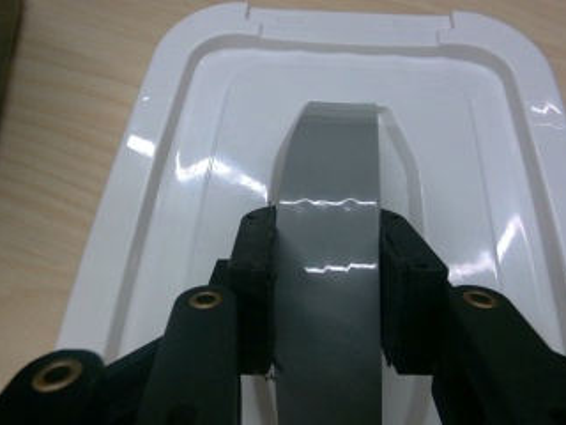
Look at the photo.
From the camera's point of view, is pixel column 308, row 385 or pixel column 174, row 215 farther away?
pixel column 174, row 215
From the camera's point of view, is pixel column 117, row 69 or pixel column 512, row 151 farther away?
pixel column 117, row 69
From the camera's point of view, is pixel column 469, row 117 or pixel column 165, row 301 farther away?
pixel column 469, row 117
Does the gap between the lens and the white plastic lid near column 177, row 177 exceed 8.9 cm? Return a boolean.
true
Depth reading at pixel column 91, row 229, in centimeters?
16.2 cm
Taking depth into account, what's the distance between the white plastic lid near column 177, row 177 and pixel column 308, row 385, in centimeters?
11.6 cm
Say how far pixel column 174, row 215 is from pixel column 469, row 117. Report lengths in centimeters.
14.4 cm
